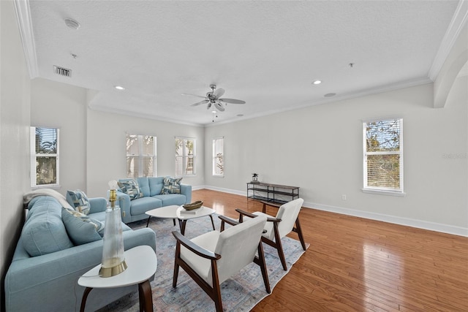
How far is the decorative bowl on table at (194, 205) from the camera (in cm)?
297.8
